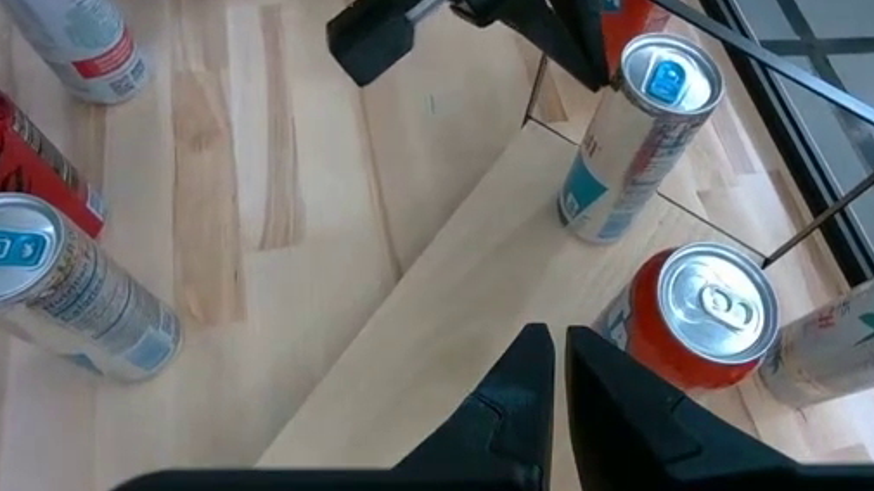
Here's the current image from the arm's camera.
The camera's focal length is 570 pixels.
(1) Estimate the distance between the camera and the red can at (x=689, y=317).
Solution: 232 mm
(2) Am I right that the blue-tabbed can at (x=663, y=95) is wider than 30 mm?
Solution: Yes
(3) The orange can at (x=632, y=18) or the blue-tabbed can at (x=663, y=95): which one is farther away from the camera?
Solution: The orange can
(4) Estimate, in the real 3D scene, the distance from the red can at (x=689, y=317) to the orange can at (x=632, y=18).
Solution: 293 mm
